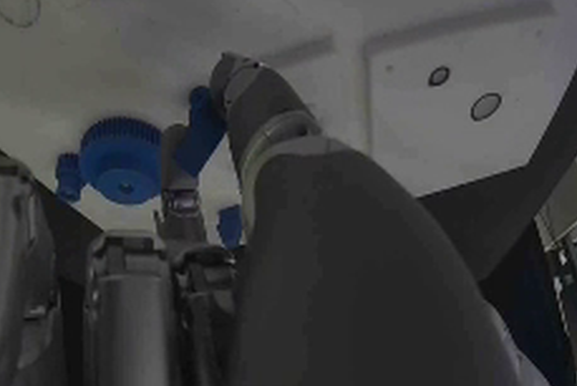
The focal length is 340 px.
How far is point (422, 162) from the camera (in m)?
0.234
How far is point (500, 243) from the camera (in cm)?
41.8
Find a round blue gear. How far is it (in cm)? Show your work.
Position in the image: (122, 157)
Edges: (120, 119), (120, 203)
Size in pixels = 203 - 119 = 84 px
True size ~ 4.5 cm
Distance = focal length * true size / size in pixels = 340 * 4.5 / 84 = 18.2 cm
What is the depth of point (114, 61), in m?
0.152
